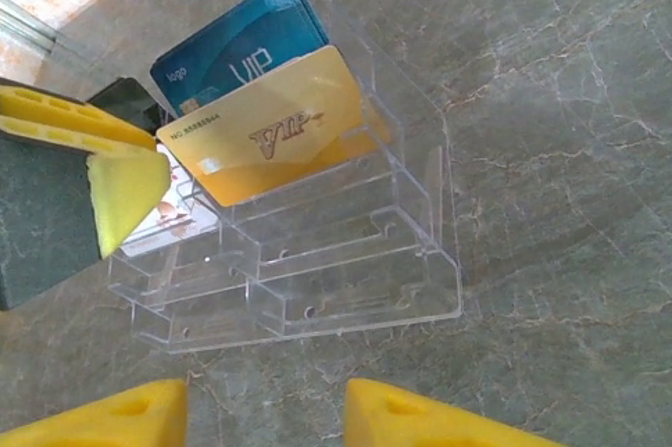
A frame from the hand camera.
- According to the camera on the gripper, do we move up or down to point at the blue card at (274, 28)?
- Up.
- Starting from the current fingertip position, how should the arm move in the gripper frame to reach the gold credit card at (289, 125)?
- 0.4 in right, 0.0 in up, 6.0 in forward.
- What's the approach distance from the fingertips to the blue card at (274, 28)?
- About 6.4 in.
